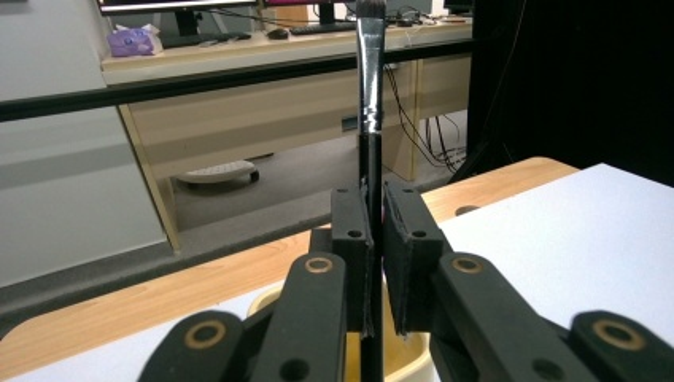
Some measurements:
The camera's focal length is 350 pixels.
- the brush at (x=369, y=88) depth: 9.6 cm.
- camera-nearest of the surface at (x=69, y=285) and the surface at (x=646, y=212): The surface at (x=646, y=212).
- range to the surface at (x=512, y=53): 126.6 cm.
